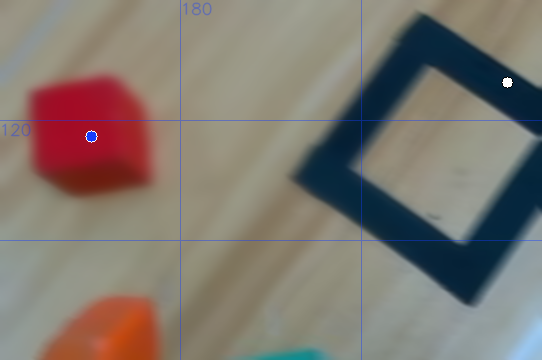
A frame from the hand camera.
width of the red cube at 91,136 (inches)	2.0
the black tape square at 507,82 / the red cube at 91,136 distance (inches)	7.5
